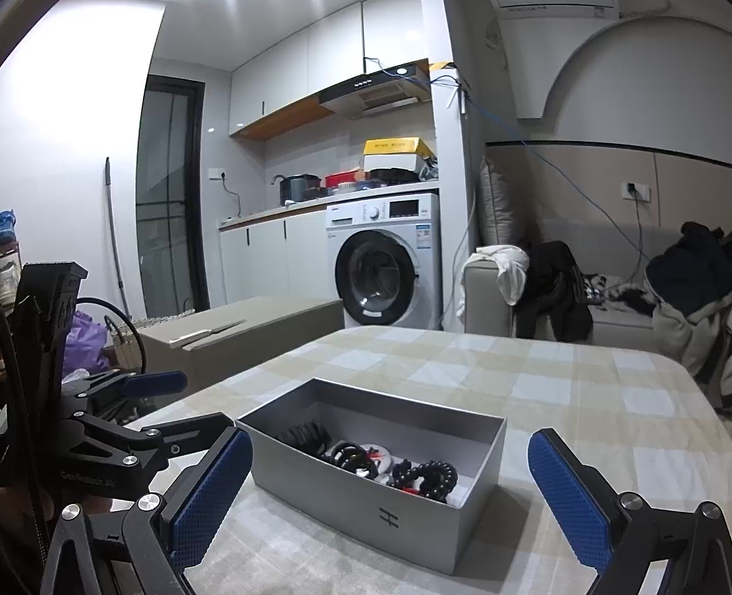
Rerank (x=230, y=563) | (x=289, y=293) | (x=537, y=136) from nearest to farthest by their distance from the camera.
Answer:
1. (x=230, y=563)
2. (x=537, y=136)
3. (x=289, y=293)

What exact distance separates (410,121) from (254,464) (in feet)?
7.205

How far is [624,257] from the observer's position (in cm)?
120.8

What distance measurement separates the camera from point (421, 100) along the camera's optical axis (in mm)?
1886

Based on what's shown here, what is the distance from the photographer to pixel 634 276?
1115 mm

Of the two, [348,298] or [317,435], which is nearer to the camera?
[317,435]

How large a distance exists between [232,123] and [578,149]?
248.8 cm

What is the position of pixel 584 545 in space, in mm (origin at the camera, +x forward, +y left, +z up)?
(52, -55, -62)

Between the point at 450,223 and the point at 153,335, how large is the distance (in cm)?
122.0

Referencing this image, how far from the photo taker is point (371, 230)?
5.054 ft

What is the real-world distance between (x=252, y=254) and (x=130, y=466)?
7.470 ft

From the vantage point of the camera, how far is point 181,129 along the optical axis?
2.003 m

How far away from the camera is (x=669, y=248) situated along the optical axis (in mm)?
1009

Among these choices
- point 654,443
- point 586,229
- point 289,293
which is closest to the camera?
point 654,443

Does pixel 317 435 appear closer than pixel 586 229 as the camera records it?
Yes

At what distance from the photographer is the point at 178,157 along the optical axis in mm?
2029

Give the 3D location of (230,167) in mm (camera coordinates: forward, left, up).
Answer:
(2398, 1116, 1084)

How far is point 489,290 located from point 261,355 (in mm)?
831

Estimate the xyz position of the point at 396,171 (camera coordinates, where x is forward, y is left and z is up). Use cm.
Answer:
(157.7, -14.2, 63.9)

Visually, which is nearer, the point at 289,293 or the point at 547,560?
the point at 547,560

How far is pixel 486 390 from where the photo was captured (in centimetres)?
38.0

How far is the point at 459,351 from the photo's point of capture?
0.526 meters

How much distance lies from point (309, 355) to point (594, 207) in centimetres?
168.7
